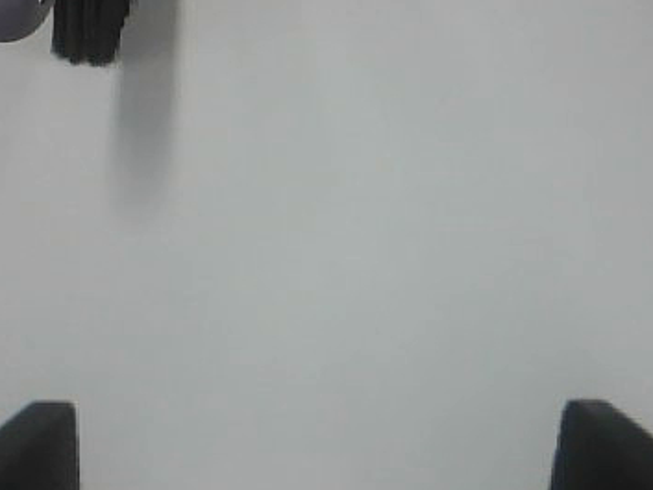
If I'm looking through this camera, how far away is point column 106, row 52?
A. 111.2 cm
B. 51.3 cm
B.
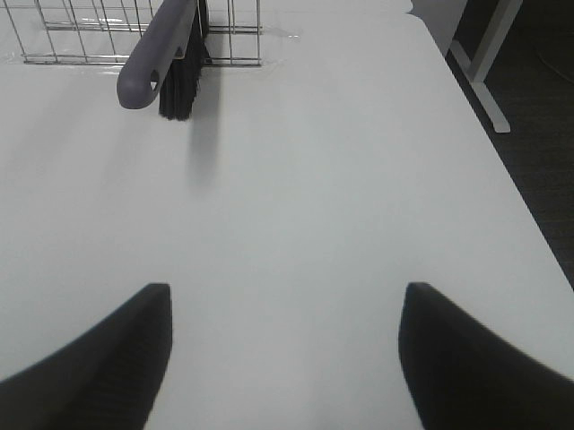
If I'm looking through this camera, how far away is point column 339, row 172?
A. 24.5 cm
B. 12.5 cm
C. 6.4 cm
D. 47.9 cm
D.
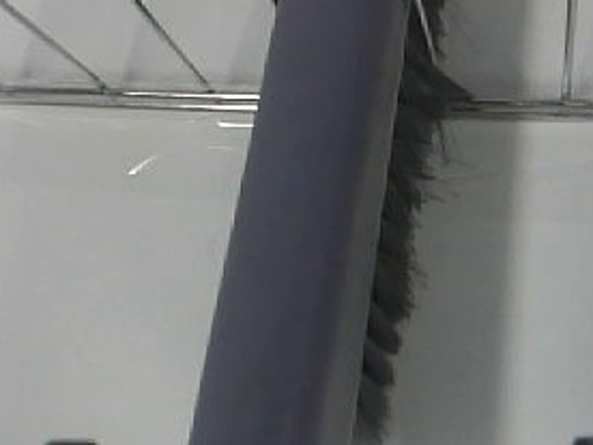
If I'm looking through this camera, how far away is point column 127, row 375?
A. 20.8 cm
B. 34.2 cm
B.
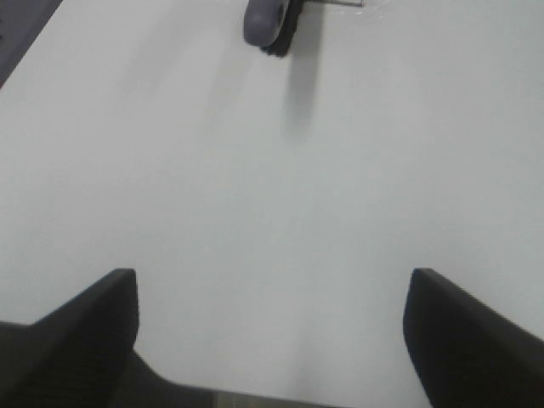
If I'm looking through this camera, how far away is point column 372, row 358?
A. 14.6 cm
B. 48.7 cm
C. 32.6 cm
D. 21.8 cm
C.
